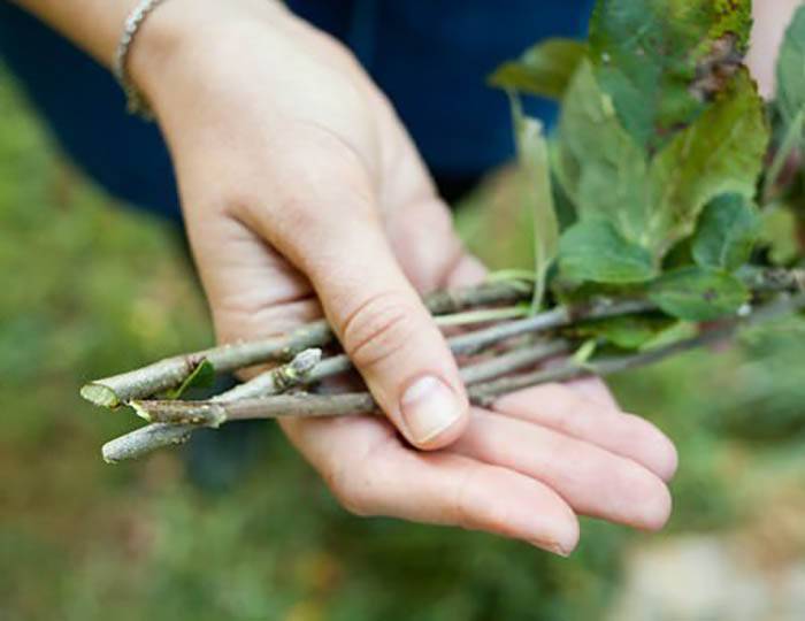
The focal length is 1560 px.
**Please estimate how far the cut twig located at <323, 332> lies from the green leaf located at <537, 193>.**
8.2cm

**depth from camera for the cut twig located at <323, 332>**
44.8cm

**At what distance from the camera does the green leaf located at <537, 193> appear?**
47.8cm

